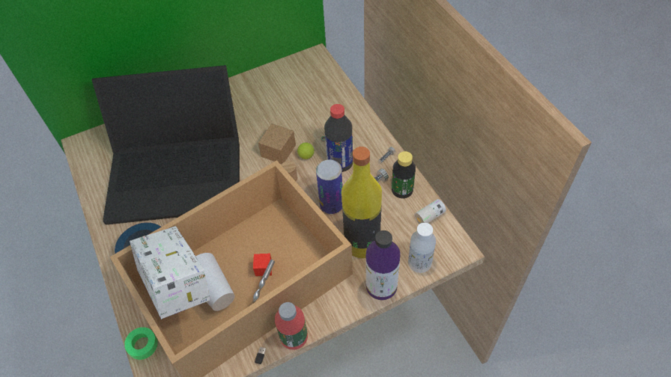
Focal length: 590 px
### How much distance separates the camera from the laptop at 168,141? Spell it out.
One hundred forty-two centimetres.

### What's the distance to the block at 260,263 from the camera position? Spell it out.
One hundred twenty centimetres.

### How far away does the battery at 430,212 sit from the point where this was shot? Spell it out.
One hundred twenty-six centimetres.

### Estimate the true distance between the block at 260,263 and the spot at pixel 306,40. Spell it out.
Sixty-nine centimetres.

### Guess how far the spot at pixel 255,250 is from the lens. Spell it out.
One hundred twenty-six centimetres.

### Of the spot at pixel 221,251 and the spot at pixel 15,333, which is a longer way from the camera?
The spot at pixel 15,333.

